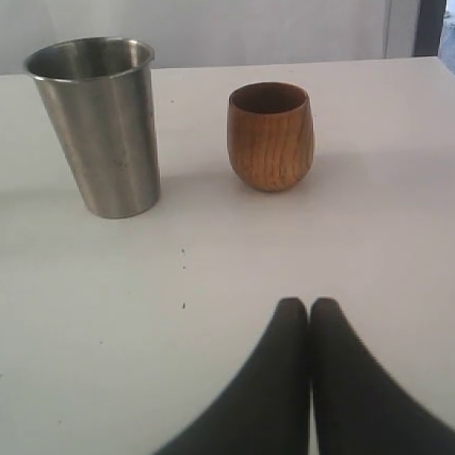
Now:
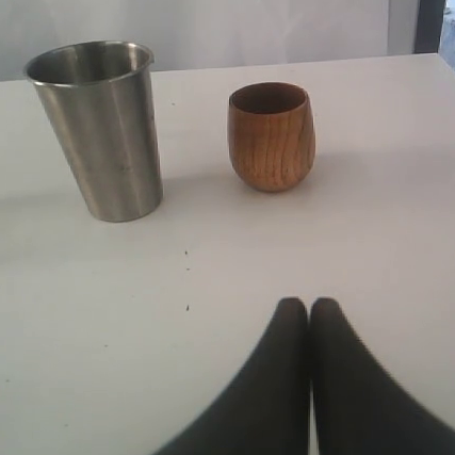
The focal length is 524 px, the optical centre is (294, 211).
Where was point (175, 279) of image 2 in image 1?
[172, 277]
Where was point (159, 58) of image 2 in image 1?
[158, 55]
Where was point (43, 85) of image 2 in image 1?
[42, 80]
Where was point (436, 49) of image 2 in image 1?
[435, 53]
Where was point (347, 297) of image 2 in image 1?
[348, 298]
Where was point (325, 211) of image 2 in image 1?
[323, 212]
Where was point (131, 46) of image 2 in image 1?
[132, 43]
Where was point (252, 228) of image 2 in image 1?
[249, 227]
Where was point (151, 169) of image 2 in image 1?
[150, 167]
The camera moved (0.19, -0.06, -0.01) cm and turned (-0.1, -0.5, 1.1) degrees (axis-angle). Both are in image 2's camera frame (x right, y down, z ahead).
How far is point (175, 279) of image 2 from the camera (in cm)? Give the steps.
In image 1: (172, 277)
Lens distortion: small
Corrected for the turn = (172, 277) rotated by (0.1, 0.5, -1.1) degrees = (178, 278)
Disparity in x = 178 − 175 = 3 px, too small to triangulate
Depth ≈ 39.0 cm
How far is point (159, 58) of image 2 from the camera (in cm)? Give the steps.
In image 1: (158, 55)
Lens distortion: small
Corrected for the turn = (158, 55) rotated by (0.1, 0.5, -1.1) degrees = (160, 57)
Disparity in x = 160 − 159 = 1 px, too small to triangulate
Depth ≈ 80.1 cm
